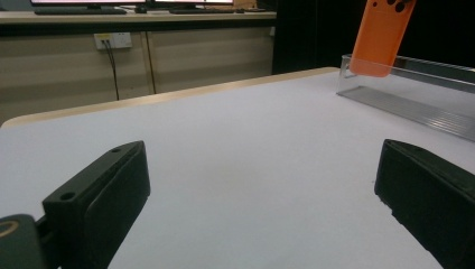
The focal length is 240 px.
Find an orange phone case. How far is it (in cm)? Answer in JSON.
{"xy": [387, 16], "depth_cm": 41.5}
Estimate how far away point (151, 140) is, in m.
0.313
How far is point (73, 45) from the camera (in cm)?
119.6
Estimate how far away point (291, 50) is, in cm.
153.8
